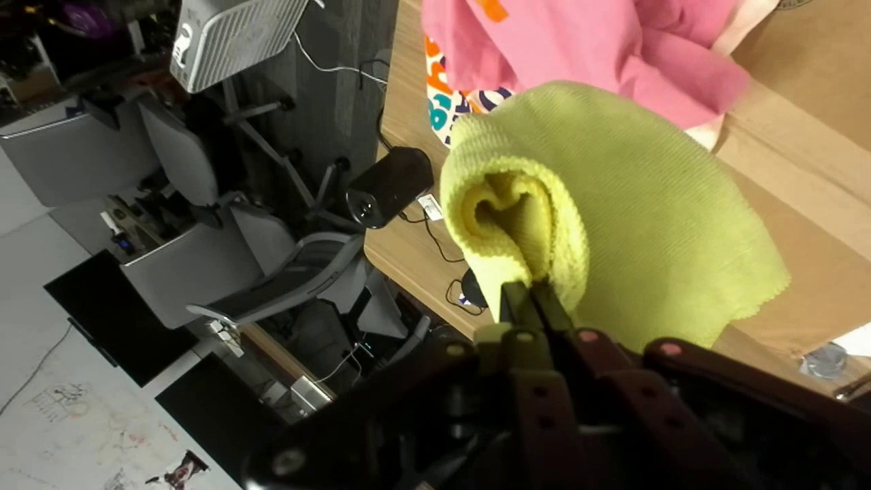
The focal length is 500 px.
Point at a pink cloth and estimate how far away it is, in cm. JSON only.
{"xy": [627, 46], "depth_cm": 31.5}
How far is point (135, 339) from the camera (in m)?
2.888
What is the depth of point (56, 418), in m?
2.750
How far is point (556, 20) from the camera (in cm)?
34.2
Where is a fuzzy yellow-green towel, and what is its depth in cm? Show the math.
Pixel: (590, 203)
Edge pixels: (481, 286), (719, 162)
Apparent span = √((719 − 481)² + (286 − 162)²) = 268 px
Real span ≈ 9.1 cm
Distance = focal length × real span ÷ apparent span = 500 × 9.1 ÷ 268 = 17.0 cm
